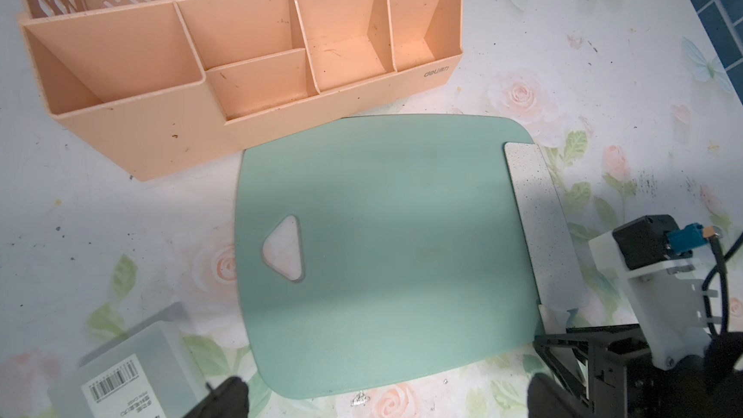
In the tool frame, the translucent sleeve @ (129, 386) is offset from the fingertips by 17.6 cm left, 10.2 cm down and 6.0 cm forward.
